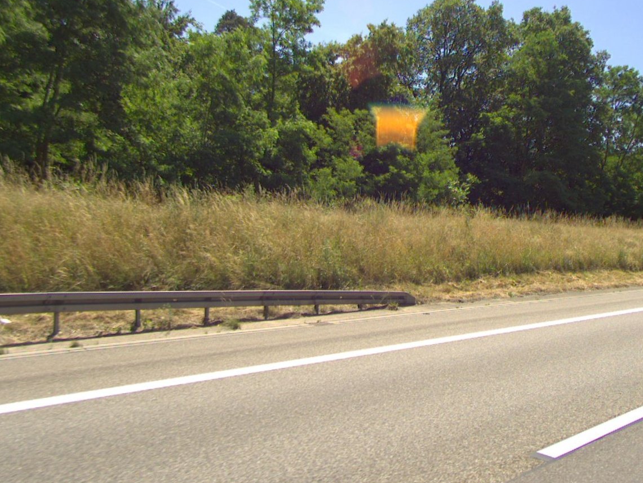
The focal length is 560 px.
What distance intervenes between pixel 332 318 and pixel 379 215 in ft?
23.5

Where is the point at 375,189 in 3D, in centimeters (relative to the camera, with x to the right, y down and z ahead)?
(298, -274, 3028)

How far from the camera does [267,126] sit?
25384 mm

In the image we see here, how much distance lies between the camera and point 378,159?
3146 cm

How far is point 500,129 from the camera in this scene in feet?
140

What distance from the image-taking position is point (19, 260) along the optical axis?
10603 mm

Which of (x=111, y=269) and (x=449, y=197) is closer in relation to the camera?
(x=111, y=269)

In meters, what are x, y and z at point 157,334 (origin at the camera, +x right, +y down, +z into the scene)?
(-2.73, 1.50, 9.55)

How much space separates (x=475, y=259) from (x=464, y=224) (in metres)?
2.19

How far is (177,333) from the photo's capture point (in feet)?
31.9

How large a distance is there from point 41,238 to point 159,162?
41.5 ft

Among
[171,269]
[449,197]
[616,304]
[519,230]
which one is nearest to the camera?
[171,269]

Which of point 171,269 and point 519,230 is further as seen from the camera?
point 519,230

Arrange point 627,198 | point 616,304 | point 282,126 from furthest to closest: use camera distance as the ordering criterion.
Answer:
point 627,198
point 282,126
point 616,304

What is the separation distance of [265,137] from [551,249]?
12.3 meters

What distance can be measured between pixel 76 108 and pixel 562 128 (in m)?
36.7

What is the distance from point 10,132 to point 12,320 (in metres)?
11.5

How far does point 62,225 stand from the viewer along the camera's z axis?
39.3 feet

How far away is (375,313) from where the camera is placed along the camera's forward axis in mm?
12552

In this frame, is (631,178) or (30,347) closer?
(30,347)

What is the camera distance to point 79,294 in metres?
9.36

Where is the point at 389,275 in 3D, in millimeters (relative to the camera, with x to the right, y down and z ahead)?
(1994, 945, 16135)

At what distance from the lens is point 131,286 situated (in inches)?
462
